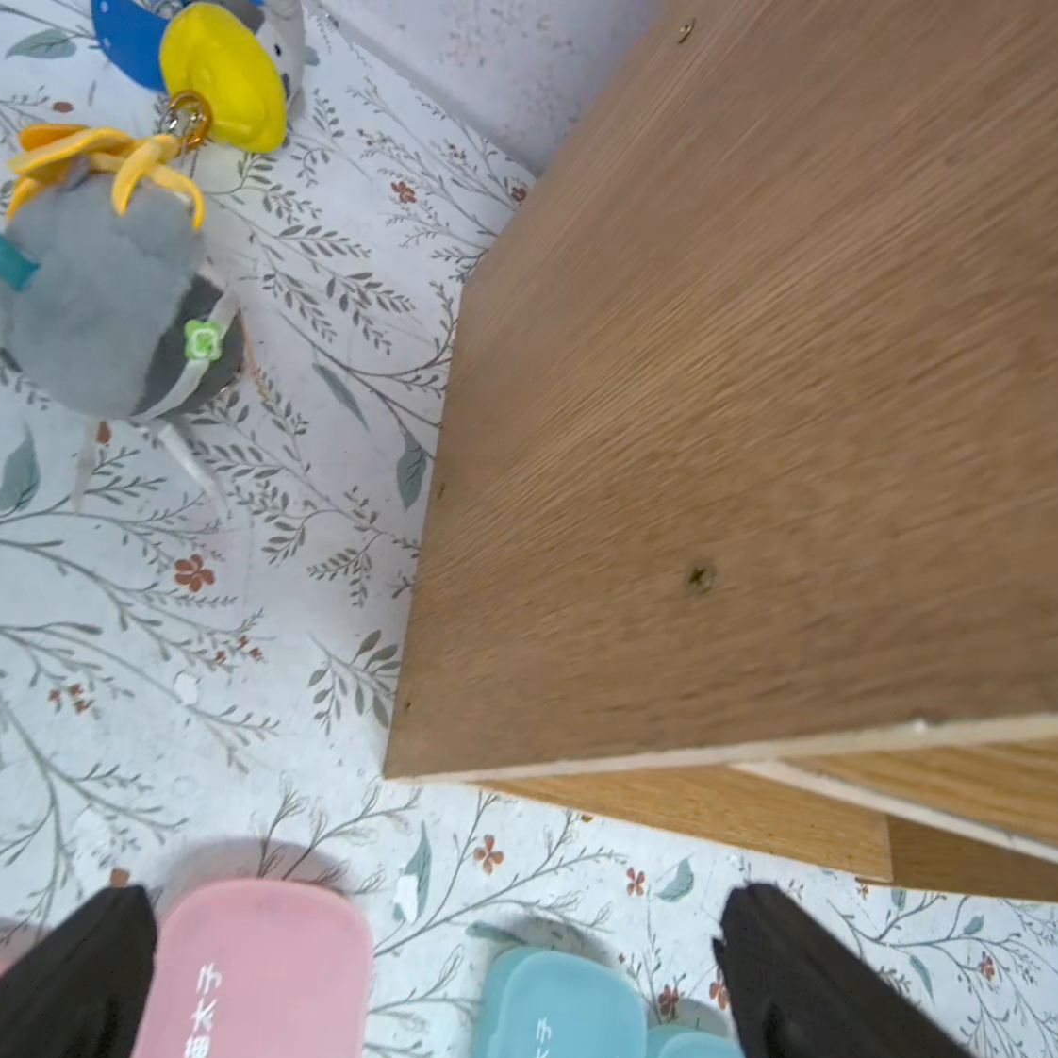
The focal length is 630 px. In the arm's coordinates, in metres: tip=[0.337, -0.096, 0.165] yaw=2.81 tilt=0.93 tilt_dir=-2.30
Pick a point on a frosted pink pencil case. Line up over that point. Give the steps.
Frosted pink pencil case: at (262, 980)
Spot straight below the gripper: (249, 859)
Gap right in the picture ≈ 0.005 m
Gap up in the picture ≈ -0.032 m
Picture right, in the arm's axes = (cos(yaw), sin(yaw)) = (cos(2.81), sin(2.81)) = (-0.946, 0.326)
Picture up, in the arm's axes = (-sin(yaw), cos(yaw)) = (-0.326, -0.946)
Move = gap right × picture right + gap up × picture up = 0.005 × (-0.946, 0.326) + (-0.032) × (-0.326, -0.946) = (0.006, 0.032) m
Goal = tip + move = (0.337, -0.096) + (0.006, 0.032) = (0.343, -0.064) m
Distance to move = √(0.006² + 0.032²) = 0.033 m
Lined up before the move (within 0.02 m)? 0.033 ≥ 0.02, so no
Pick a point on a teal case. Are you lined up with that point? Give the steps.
Teal case: at (564, 1031)
Spot straight below the gripper: (249, 859)
Gap right in the picture ≈ 0.125 m
Gap up in the picture ≈ -0.061 m
Picture right, in the arm's axes = (cos(yaw), sin(yaw)) = (cos(2.81), sin(2.81)) = (-0.946, 0.326)
Picture up, in the arm's axes = (-sin(yaw), cos(yaw)) = (-0.326, -0.946)
Move = gap right × picture right + gap up × picture up = 0.125 × (-0.946, 0.326) + (-0.061) × (-0.326, -0.946) = (-0.098, 0.098) m
Goal = tip + move = (0.337, -0.096) + (-0.098, 0.098) = (0.239, 0.002) m
Distance to move = √((-0.098)² + 0.098²) = 0.139 m
Lined up (within 0.02 m)? 0.139 ≥ 0.02, so no
